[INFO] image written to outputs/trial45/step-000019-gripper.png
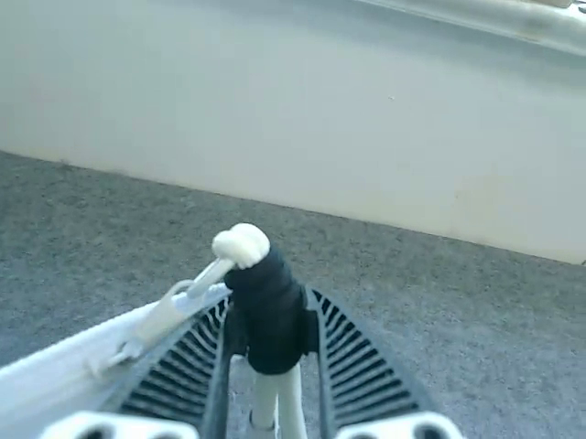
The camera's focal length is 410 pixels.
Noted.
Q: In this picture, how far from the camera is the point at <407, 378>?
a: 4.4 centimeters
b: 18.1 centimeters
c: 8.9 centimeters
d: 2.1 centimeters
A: c
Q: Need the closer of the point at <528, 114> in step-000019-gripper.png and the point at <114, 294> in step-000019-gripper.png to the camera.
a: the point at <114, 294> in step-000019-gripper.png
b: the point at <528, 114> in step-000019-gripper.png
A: a
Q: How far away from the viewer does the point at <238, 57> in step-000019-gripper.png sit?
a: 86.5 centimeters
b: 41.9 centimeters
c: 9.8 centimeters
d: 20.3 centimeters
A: b
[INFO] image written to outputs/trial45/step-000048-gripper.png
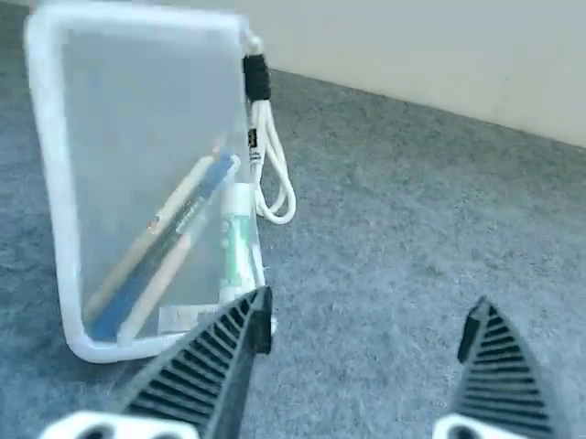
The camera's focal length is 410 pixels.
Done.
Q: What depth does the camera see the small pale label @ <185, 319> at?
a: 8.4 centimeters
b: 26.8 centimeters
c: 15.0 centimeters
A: b
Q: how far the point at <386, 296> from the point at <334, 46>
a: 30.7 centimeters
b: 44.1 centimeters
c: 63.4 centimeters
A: a
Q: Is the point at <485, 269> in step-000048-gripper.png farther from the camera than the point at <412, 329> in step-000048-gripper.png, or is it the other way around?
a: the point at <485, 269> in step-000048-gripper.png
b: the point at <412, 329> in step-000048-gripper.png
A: a
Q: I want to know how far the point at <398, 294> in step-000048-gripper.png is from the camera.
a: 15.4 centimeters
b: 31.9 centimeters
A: b
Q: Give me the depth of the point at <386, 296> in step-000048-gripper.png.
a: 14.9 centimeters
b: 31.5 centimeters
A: b
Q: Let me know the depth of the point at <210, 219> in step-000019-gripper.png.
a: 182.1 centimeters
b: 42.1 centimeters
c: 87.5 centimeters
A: b
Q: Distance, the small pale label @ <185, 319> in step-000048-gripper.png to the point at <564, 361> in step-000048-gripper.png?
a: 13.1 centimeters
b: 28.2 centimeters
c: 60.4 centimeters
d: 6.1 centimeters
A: b
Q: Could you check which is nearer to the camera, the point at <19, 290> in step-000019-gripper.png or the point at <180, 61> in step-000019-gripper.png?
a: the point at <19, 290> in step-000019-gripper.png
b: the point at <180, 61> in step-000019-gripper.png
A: a
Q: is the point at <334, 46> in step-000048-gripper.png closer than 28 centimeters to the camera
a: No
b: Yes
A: a
